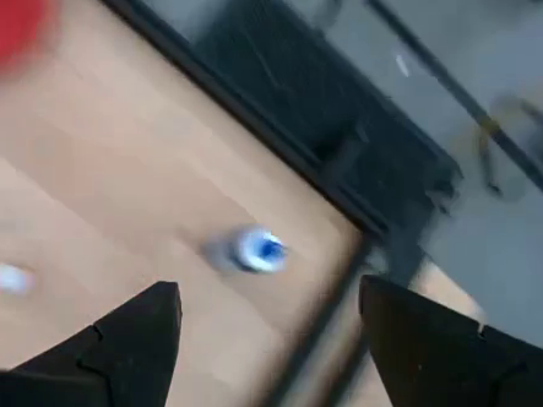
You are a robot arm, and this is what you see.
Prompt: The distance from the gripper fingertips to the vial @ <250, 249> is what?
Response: The gap from the gripper tips to the vial @ <250, 249> is around 8.0 inches.

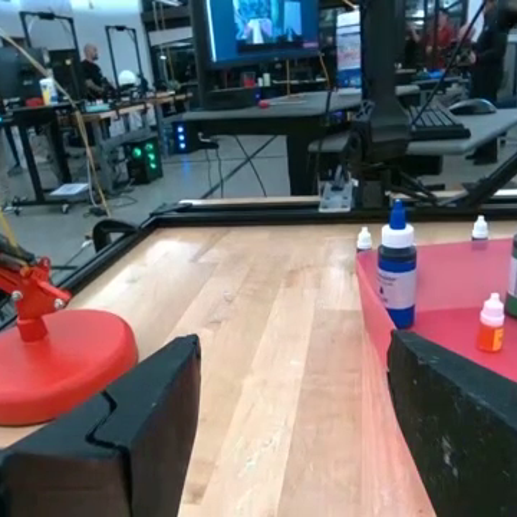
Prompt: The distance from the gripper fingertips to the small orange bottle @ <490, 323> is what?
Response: The gap from the gripper tips to the small orange bottle @ <490, 323> is around 13.0 inches.

